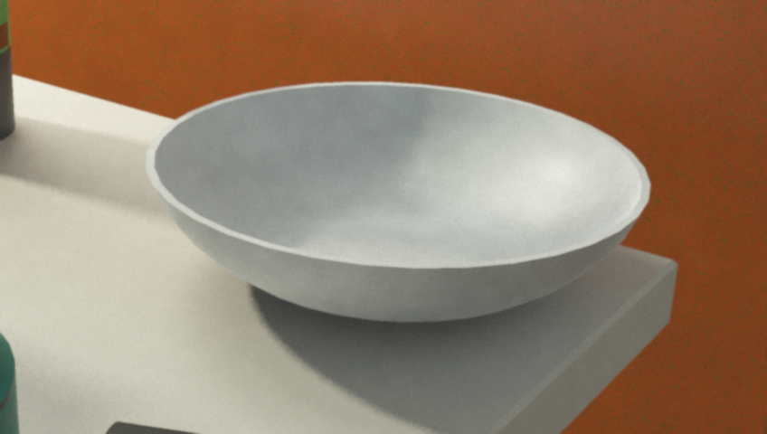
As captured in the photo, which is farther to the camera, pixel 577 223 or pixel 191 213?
pixel 577 223

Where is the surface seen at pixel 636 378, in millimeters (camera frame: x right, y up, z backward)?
(138, -88, -759)

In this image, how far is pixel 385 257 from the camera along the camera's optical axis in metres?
0.527

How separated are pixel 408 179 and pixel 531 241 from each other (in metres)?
0.068

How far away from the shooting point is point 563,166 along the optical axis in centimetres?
55.8

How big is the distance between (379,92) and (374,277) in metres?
0.176

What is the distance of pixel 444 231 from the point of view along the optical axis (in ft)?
1.812

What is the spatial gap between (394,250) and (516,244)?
0.048 metres

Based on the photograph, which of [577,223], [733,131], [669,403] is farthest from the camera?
[669,403]

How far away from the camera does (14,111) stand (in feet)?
2.182

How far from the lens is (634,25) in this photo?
695 mm

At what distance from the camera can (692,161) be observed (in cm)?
70.2

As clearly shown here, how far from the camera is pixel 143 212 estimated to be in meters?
0.564

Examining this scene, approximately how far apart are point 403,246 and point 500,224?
0.043m

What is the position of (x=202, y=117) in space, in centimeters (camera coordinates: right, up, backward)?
(-7.1, 3.9, -54.8)

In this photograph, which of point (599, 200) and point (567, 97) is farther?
point (567, 97)

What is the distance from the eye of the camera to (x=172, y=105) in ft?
2.879

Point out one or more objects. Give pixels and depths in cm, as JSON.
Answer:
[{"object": "bowl", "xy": [396, 196], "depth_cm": 57.5}]
